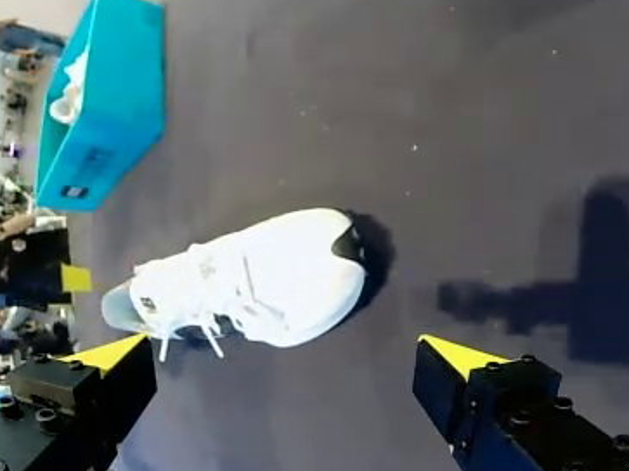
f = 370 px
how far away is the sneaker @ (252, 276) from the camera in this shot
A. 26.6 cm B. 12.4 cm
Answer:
A
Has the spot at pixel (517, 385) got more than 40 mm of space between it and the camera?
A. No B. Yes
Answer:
B
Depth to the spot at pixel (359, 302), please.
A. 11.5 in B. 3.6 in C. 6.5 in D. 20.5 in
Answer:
A
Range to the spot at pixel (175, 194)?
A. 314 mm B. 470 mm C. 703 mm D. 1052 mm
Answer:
B
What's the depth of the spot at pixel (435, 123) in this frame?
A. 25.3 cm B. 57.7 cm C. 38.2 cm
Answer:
A
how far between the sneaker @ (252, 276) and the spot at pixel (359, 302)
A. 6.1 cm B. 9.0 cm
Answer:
B
